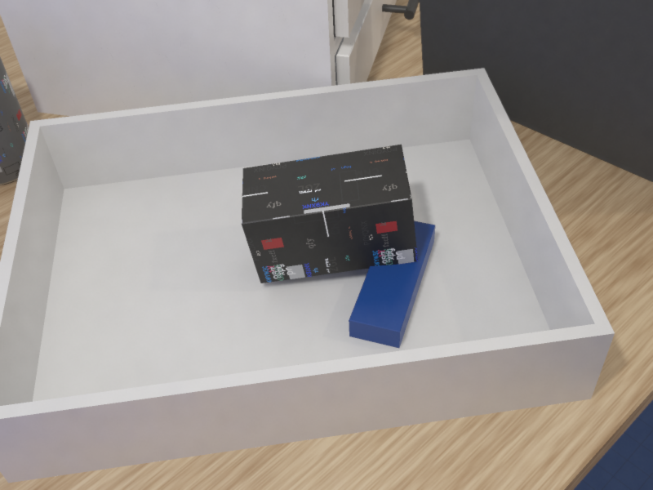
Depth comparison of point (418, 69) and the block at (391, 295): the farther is point (418, 69).
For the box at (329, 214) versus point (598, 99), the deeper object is point (598, 99).
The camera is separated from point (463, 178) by 704 mm.
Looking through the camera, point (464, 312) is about 598 mm away.
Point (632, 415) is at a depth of 541 mm.
